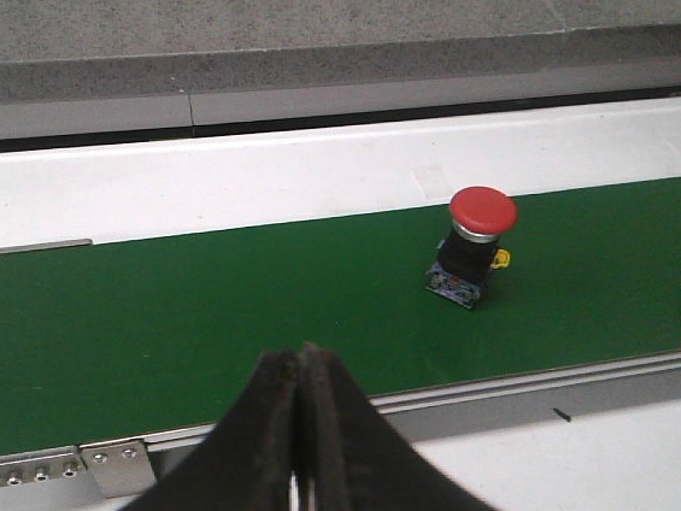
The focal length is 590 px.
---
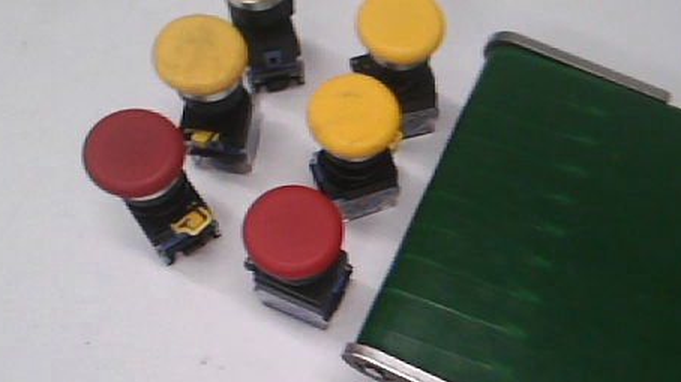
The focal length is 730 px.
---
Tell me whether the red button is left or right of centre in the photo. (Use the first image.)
Right

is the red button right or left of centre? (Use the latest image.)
Left

